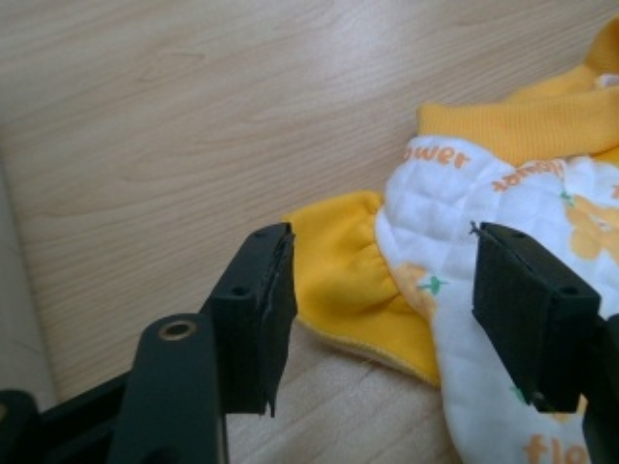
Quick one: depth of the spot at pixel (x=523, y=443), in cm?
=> About 9.6 cm.
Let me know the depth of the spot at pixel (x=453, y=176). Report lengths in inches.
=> About 5.0 in.
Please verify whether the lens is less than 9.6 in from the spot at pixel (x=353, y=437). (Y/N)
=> Y.
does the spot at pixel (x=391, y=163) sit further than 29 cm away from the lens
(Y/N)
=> N.
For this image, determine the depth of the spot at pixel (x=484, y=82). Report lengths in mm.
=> About 180 mm.
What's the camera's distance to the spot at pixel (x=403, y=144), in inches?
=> About 6.5 in.
